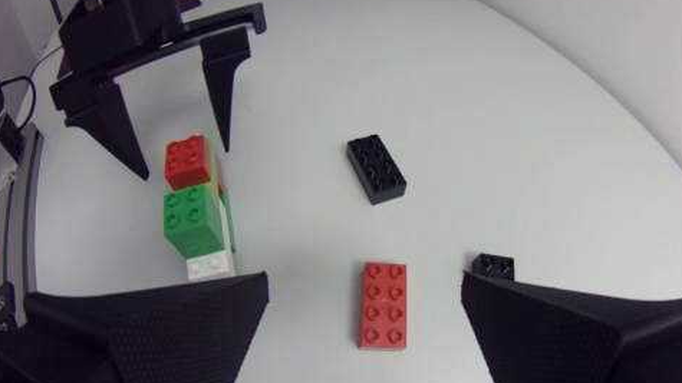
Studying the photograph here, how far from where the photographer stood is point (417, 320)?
0.227 meters

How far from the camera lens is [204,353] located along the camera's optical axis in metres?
0.068

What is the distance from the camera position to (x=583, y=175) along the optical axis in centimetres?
30.8

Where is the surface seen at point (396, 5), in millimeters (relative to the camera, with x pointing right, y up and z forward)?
(97, 349, 533)

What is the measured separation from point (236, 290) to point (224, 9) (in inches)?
24.31

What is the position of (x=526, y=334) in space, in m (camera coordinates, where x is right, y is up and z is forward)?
(0.046, -0.036, 0.066)

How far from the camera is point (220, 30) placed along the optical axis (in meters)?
0.176

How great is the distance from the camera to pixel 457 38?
46.7 cm

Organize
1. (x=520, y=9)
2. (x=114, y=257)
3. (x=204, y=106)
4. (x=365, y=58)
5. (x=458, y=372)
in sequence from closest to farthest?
(x=458, y=372) < (x=114, y=257) < (x=204, y=106) < (x=365, y=58) < (x=520, y=9)

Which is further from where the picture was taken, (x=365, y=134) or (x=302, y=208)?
(x=365, y=134)

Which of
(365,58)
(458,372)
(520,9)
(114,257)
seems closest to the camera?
(458,372)

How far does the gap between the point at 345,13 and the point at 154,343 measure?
564mm

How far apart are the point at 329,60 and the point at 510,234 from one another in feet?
1.015

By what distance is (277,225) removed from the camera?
10.74 inches

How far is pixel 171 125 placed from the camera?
346 mm

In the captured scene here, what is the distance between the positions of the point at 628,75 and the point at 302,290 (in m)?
0.614

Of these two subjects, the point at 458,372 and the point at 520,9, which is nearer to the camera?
the point at 458,372

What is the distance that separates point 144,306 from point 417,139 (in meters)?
0.309

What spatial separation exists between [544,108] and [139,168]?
1.538 ft

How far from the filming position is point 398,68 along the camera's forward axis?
0.406 m

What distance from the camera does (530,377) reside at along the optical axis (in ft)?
0.202

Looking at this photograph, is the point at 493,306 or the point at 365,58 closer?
the point at 493,306

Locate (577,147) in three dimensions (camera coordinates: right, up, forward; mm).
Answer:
(300, 59, 335)
